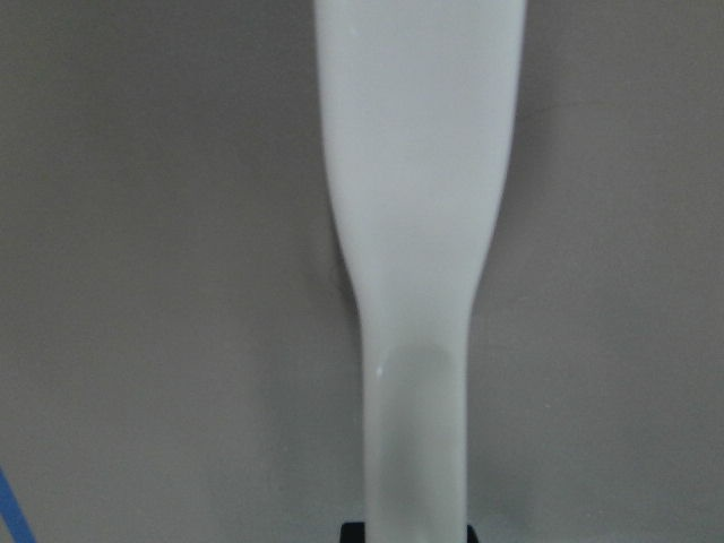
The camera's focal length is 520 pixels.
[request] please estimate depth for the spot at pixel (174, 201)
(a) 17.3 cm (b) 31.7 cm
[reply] a
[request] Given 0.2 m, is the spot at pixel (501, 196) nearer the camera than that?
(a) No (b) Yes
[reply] b
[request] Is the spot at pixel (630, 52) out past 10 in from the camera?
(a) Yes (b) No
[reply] b
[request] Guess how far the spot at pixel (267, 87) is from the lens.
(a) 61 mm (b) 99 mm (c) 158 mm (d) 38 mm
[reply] c
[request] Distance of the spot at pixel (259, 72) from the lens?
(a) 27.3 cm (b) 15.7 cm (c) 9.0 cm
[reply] b
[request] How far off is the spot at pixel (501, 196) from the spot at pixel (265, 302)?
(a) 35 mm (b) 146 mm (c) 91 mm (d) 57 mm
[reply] c
